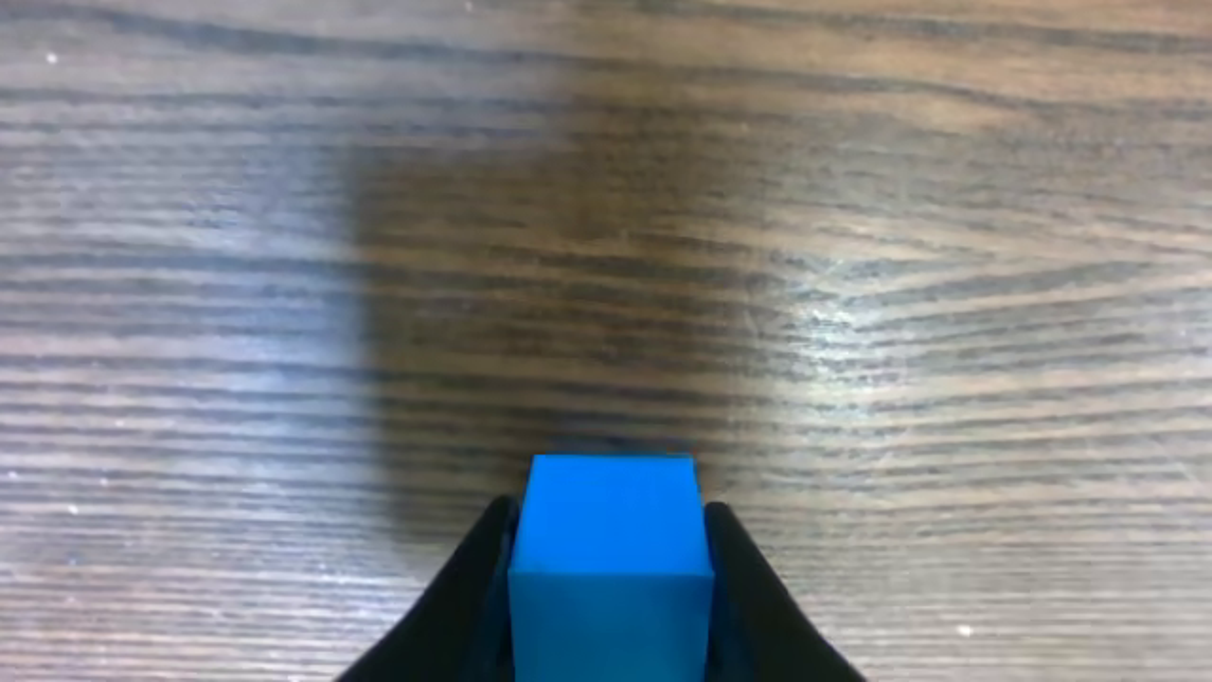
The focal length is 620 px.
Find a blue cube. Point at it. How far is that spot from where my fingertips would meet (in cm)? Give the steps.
Where the fingertips would meet: pixel (609, 531), depth: about 9.8 cm
Blue cube: pixel (612, 576), depth: about 7.6 cm
Forward = object depth - fingertip depth = 7.6 - 9.8 = -2.2 cm
Right of the fingertips: about 0.0 cm
Down from the fingertips: about -0.1 cm
Distance = sqrt(forward^2 + right^2 + down^2) = sqrt((-2.2)^2 + 0.0^2 + (-0.1)^2) = 2.2 cm
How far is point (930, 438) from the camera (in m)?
0.097
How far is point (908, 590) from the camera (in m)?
0.109
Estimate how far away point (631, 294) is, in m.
0.089
